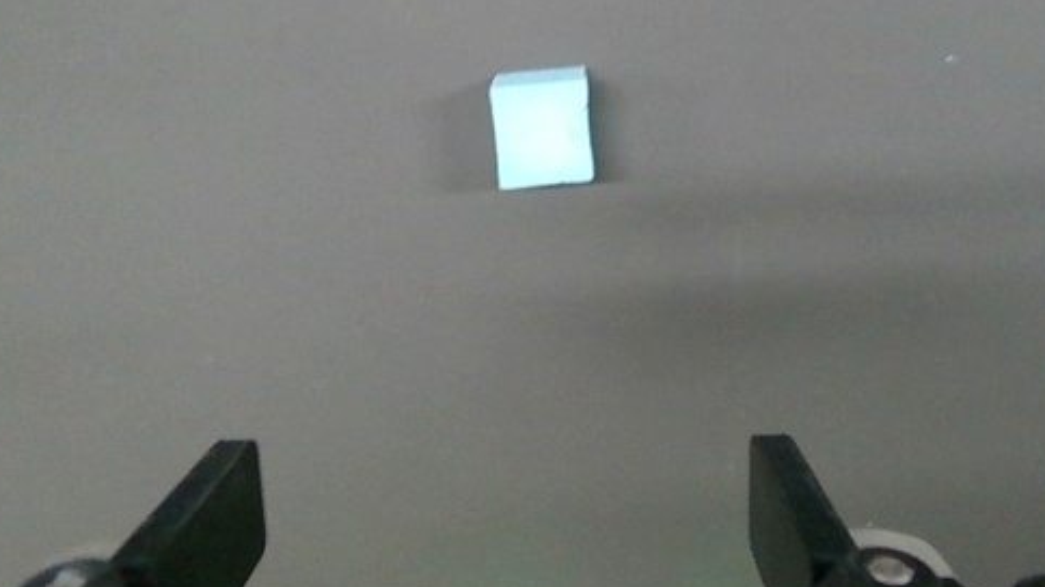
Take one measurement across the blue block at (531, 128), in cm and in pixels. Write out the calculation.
Physical size: about 5.5 cm
Opposite edges: (495, 132), (588, 124)
Size in the image = sqrt((588 - 495)^2 + (132 - 124)^2) = 93 px
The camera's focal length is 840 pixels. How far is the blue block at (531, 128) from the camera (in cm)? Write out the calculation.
Depth = focal length * physical size / size in the image = 840 * 5.5 / 93 = 49.7 cm
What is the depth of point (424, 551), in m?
0.636
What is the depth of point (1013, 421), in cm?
60.8
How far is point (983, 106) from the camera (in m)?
0.553
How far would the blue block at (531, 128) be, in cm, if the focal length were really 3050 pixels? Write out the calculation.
Depth = focal length * physical size / size in the image = 3050 * 5.5 / 93 = 180.4 cm
